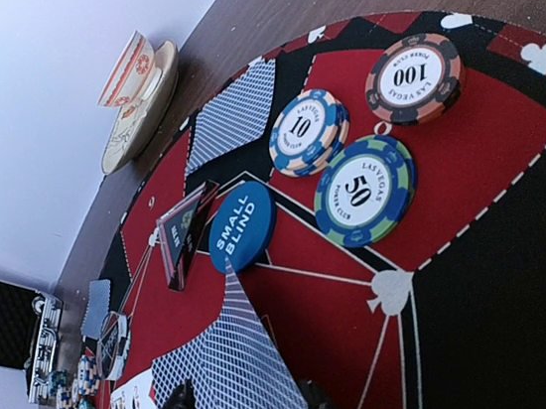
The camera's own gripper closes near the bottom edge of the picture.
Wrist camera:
Expressed in the hand's own frame, the displacement to the blue disc at (242, 226) is 2 mm to the left, 17 mm up and 86 mm forward.
